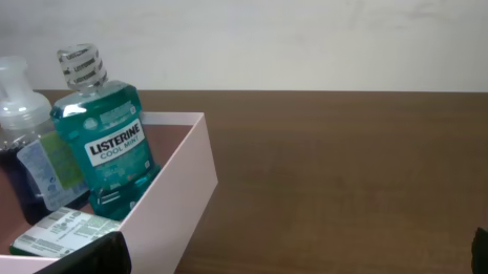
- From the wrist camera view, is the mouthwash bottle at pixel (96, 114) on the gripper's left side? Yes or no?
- Yes.
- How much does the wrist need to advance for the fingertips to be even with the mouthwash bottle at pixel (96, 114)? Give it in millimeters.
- 207 millimeters.
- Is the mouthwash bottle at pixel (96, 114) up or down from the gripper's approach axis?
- Down.
